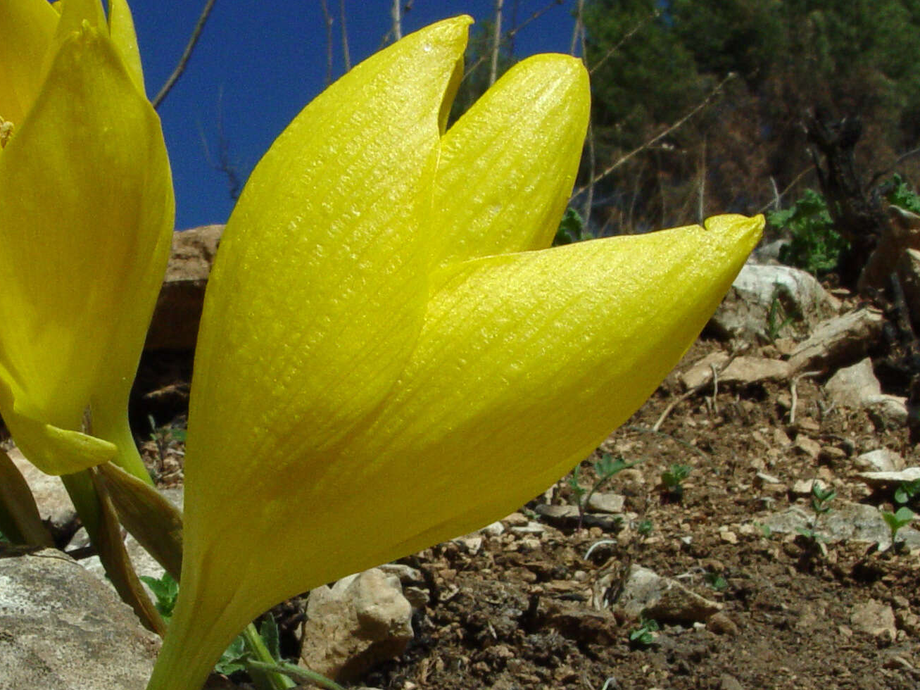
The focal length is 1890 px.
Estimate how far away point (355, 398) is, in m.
0.209
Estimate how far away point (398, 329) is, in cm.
20.9
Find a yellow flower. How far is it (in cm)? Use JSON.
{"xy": [407, 339], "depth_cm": 20.9}
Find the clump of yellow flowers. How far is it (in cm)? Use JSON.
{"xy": [302, 318], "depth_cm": 21.2}
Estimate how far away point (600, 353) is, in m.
0.208
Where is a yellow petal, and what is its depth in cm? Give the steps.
Location: (465, 411)
Edges: (181, 593), (761, 221)
Size in pixels = √((761 − 181)² + (593 − 221)²) = 689 px
True size ≈ 7.7 cm
Distance = focal length × true size ÷ size in pixels = 1890 × 7.7 ÷ 689 = 21.1 cm
